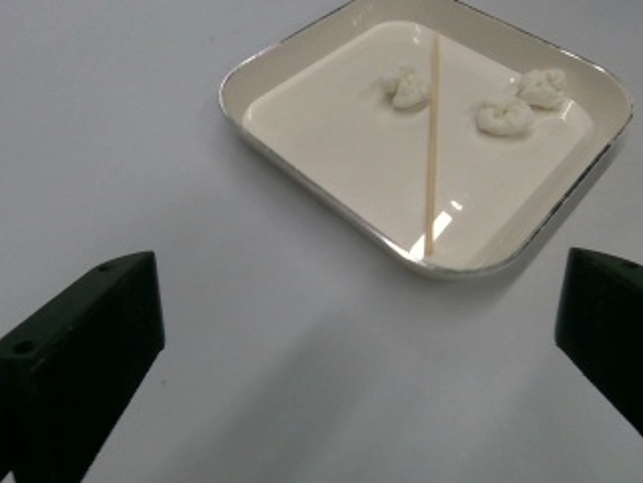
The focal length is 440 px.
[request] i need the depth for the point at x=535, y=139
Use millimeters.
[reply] 208
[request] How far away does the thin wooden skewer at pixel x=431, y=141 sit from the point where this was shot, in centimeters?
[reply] 20.5
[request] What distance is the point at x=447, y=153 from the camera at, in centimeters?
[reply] 20.2
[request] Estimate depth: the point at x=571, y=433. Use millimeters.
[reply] 140
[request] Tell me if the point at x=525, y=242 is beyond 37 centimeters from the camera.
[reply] No
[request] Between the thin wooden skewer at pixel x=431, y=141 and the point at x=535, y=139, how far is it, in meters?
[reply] 0.050
